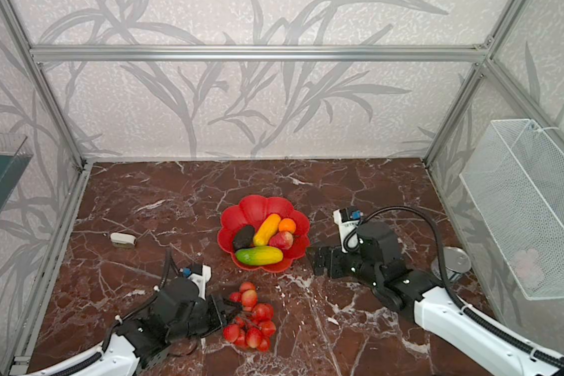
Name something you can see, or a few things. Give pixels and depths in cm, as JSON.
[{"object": "white wire mesh basket", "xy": [545, 240], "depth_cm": 79.2}]
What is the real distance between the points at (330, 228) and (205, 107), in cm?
52.0
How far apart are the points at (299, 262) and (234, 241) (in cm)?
18.6
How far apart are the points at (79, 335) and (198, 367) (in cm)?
29.5
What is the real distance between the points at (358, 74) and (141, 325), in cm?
86.8
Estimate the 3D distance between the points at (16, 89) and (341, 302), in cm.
99.1
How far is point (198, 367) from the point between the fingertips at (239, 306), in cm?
16.8
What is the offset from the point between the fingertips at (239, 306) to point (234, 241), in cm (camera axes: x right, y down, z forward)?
-1.4, -12.3, 16.7
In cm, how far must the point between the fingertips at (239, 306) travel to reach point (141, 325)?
24.5
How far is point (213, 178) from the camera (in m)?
1.19
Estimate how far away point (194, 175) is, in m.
1.20
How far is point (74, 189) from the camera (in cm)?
121.4
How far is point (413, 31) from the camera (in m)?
0.95
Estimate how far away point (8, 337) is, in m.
0.91
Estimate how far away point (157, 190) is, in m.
1.16
